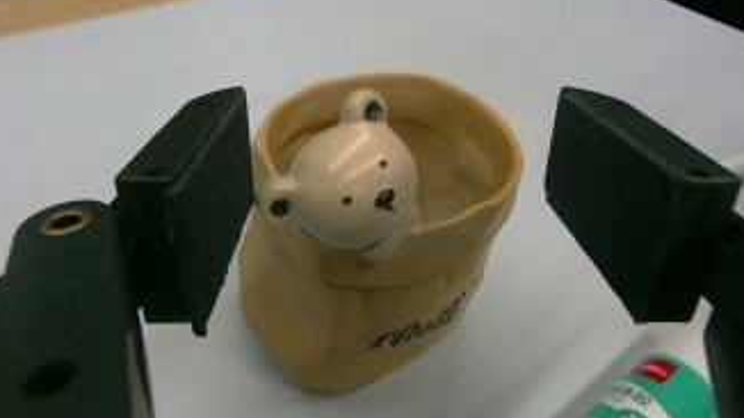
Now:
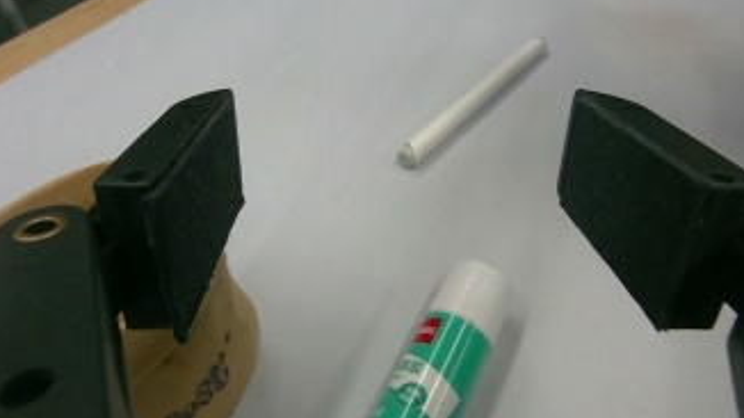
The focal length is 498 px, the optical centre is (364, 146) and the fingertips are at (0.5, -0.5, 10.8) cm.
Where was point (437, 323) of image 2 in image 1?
[670, 367]
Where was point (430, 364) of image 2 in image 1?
[657, 401]
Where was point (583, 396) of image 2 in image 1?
out of view
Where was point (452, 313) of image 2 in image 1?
[686, 364]
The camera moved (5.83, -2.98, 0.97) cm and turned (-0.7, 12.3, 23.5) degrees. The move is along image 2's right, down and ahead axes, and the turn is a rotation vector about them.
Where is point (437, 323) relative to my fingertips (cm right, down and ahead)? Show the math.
In image 1: (670, 367)
Lens distortion: small
Without the rotation = (670, 367) rotated by (0.7, -12.3, -23.5) degrees = (592, 232)
Disparity in x = 592 − 437 = 155 px
Pixels from centre = 592 − 364 = 228 px
Depth = (focal length × move right − pixels from centre × move ahead) / disparity = (498 × 5.83 − 228 × 0.97) / 155 = (2903.34 − 221.16) / 155 = 2682.18 / 155 = 17.3 cm
Right of the camera = (x − centre x) × depth / focal length = (437 − 364) × 17.3 / 498 = 2.5 cm
Down from the camera = (y − centre y) × depth / focal length = (323 − 146) × 17.3 / 498 = 6.1 cm
Offset = (right, down, depth) − fingertips = (2.5, 6.1, 17.3) − (0.5, -0.5, 10.8) = (2.0, 6.6, 6.5) cm
Between the fingers? no
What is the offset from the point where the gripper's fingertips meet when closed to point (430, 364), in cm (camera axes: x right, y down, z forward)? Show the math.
In image 1: (657, 401)
Lens distortion: small
Without the rotation = (657, 401) rotated by (0.7, -12.3, -23.5) degrees = (593, 264)
Disparity in x = 593 − 430 = 163 px
Pixels from centre = 593 − 364 = 229 px
Depth = (focal length × move right − pixels from centre × move ahead) / disparity = (498 × 5.83 − 229 × 0.97) / 163 = (2903.34 − 222.13) / 163 = 2681.21 / 163 = 16.4 cm
Right of the camera = (x − centre x) × depth / focal length = (430 − 364) × 16.4 / 498 = 2.2 cm
Down from the camera = (y − centre y) × depth / focal length = (364 − 146) × 16.4 / 498 = 7.2 cm
Offset = (right, down, depth) − fingertips = (2.2, 7.2, 16.4) − (0.5, -0.5, 10.8) = (1.7, 7.7, 5.6) cm
Between the fingers? no
